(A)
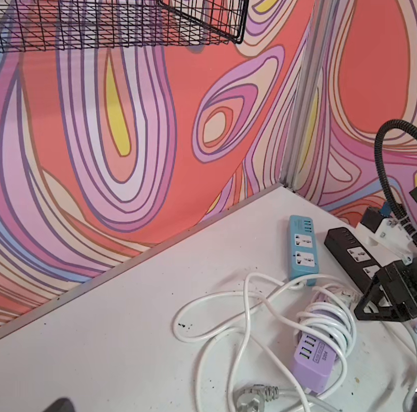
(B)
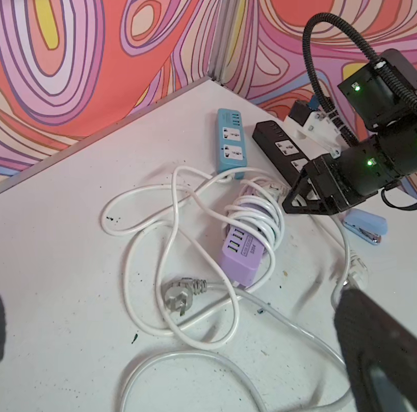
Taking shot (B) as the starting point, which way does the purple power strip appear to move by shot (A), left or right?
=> right
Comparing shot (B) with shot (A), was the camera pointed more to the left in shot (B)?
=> no
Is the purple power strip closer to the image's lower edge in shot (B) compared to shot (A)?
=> no
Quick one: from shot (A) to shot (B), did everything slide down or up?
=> up
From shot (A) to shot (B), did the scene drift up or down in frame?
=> up
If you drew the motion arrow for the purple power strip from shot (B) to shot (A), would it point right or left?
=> right
